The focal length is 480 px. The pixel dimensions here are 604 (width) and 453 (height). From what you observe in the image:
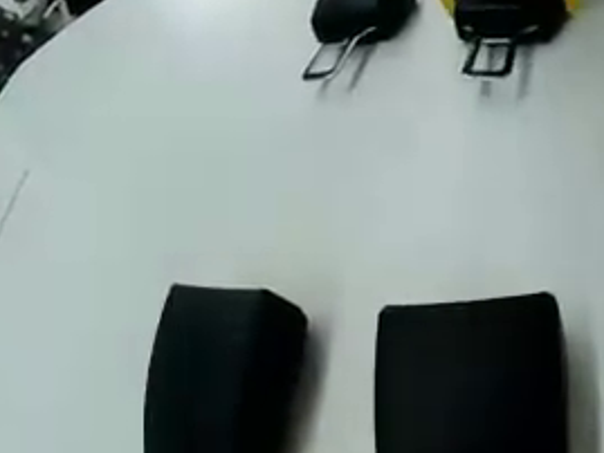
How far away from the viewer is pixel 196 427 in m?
0.14

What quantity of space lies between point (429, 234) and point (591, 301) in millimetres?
62

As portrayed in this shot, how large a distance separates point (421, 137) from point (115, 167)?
213 millimetres

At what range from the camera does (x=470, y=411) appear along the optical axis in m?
0.10

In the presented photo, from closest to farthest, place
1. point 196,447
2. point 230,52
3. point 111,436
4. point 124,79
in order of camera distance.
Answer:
point 196,447
point 111,436
point 230,52
point 124,79

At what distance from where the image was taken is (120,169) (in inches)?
11.91

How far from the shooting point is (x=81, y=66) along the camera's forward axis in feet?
1.68

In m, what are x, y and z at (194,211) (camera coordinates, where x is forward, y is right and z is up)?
(0.236, -0.055, 0.008)

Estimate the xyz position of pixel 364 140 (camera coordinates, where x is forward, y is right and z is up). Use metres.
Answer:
(0.206, 0.026, 0.038)

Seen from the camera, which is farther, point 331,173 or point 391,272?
point 331,173

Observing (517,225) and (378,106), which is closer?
(517,225)

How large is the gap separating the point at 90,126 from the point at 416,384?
365 millimetres

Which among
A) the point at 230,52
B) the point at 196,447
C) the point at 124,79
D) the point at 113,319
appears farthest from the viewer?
the point at 124,79

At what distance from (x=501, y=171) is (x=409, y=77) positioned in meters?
0.08

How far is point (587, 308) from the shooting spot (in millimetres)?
123

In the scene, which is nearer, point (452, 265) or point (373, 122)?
point (452, 265)

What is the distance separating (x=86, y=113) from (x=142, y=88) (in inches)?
3.30

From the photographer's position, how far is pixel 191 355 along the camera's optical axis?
0.15 meters

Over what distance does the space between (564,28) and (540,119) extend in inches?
2.64

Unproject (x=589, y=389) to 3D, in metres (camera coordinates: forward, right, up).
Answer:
(0.111, 0.079, -0.047)

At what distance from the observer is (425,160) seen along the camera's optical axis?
184mm

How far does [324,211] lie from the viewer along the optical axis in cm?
19.4

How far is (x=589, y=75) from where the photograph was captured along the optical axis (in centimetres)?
17.0
